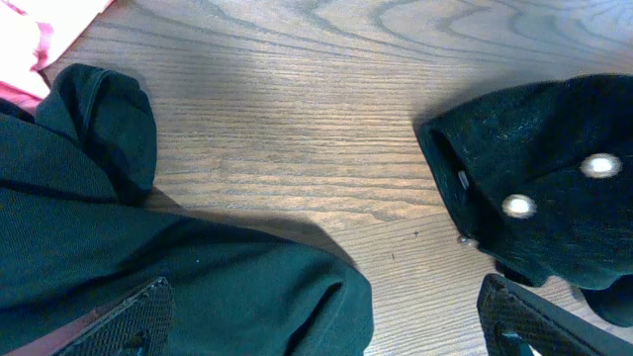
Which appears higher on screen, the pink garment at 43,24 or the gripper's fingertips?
The pink garment at 43,24.

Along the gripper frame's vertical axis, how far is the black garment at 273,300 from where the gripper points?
11.4 cm down.

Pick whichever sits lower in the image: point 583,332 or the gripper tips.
Point 583,332.

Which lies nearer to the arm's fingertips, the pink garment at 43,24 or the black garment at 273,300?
The black garment.

